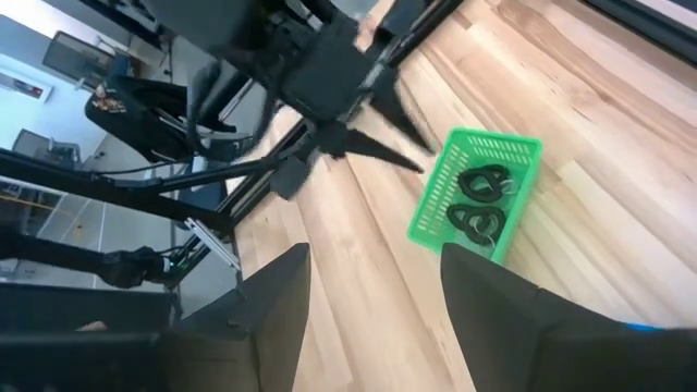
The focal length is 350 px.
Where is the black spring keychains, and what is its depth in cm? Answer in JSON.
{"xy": [476, 210], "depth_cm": 44.1}
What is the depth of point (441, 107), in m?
0.54
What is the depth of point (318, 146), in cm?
28.4
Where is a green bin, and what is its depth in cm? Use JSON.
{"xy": [432, 207], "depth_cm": 45.4}
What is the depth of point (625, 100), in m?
0.38
